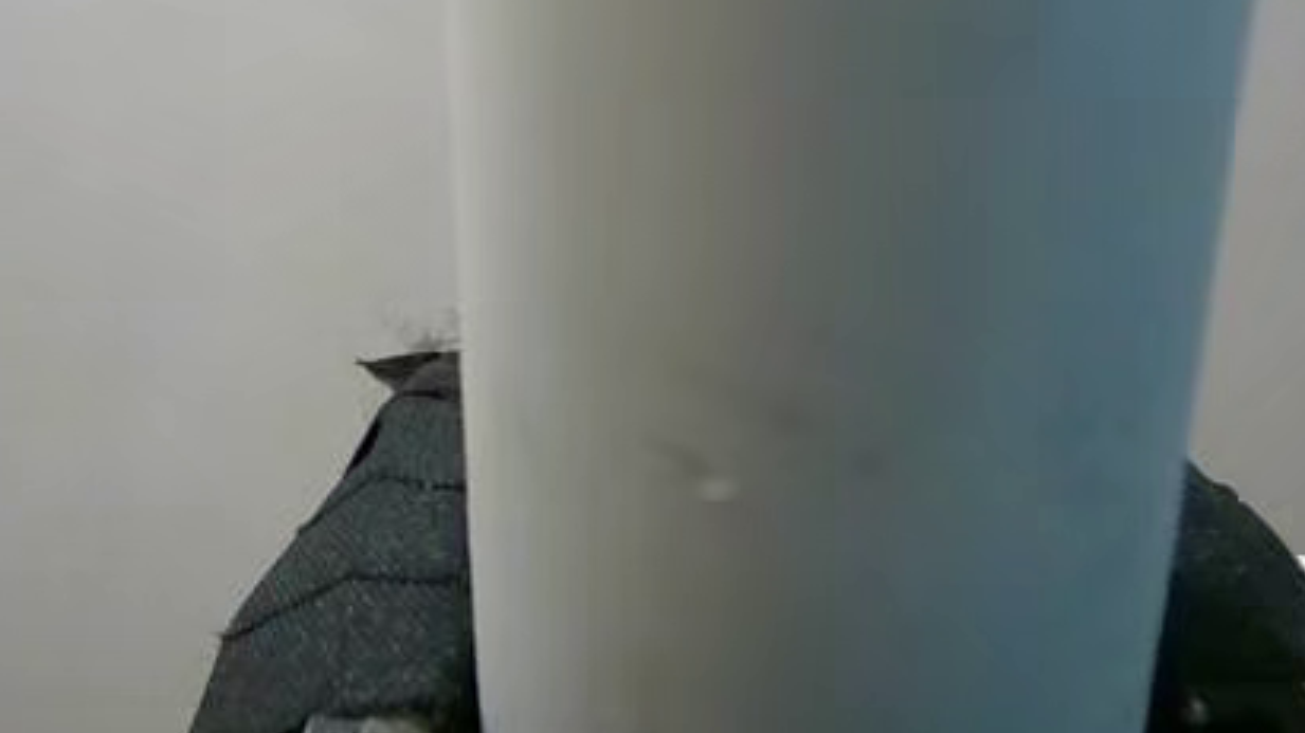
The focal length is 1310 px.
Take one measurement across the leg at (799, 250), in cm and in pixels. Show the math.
Physical size ≈ 3.7 cm
Opposite edges: (458, 250), (1214, 250)
Size in pixels = 1214 - 458 = 756 px
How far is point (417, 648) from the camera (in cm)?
6.5
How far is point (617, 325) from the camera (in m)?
0.06
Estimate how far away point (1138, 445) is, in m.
0.06
